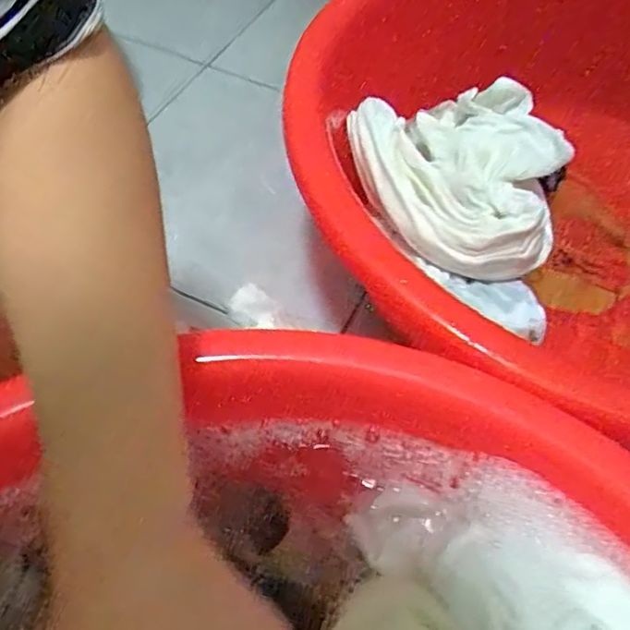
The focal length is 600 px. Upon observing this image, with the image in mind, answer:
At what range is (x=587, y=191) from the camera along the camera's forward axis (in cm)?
55.9

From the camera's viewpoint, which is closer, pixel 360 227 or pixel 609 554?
pixel 609 554

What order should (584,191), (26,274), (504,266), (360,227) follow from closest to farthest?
(26,274) → (360,227) → (504,266) → (584,191)

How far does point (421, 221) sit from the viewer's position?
0.449 m

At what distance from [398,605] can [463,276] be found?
249 millimetres

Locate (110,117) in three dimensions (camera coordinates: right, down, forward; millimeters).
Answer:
(-85, -82, 248)

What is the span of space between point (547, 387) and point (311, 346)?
12.2 cm

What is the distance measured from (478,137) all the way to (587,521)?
0.295 m

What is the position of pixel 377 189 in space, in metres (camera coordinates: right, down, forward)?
(0.049, -0.099, 0.473)

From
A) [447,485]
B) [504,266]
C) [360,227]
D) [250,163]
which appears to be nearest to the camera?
[447,485]

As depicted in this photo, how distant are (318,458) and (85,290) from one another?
0.146m

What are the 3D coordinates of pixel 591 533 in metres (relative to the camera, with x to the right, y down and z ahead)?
(0.128, 0.101, 0.278)

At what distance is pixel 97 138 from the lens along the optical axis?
25.1 cm

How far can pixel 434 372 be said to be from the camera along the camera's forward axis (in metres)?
0.305

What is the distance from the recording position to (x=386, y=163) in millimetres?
464

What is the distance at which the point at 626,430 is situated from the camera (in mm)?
291

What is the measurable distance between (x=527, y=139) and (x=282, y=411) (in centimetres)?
27.5

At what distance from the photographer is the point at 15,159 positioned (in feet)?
0.804

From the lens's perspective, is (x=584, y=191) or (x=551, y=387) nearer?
(x=551, y=387)

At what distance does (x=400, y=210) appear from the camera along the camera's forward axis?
46.0 centimetres

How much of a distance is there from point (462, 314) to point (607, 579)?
5.56 inches

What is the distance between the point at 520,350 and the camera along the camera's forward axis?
0.317m

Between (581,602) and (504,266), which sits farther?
(504,266)
